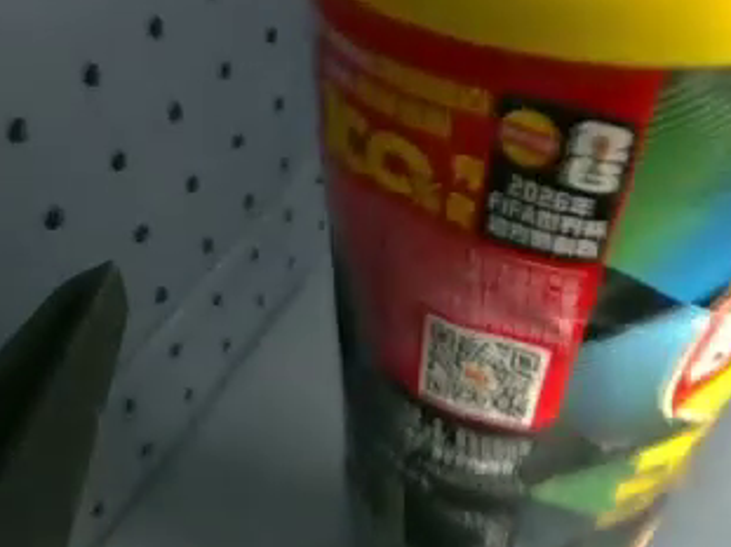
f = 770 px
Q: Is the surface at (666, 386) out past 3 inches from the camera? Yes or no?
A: yes
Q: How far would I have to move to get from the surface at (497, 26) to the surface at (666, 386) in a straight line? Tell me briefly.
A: Roughly 2.1 inches in a straight line.
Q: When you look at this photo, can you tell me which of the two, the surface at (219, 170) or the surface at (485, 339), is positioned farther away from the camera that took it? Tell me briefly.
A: My answer is the surface at (219, 170).
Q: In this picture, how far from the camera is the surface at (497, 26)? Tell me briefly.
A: That's 2.6 inches.
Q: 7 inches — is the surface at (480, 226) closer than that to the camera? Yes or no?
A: yes
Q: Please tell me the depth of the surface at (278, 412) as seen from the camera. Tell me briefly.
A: Approximately 11.0 inches.
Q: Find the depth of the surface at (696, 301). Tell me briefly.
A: I'd estimate 3.3 inches.
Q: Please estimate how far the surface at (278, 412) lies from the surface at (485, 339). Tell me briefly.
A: I'd say 7.8 inches.
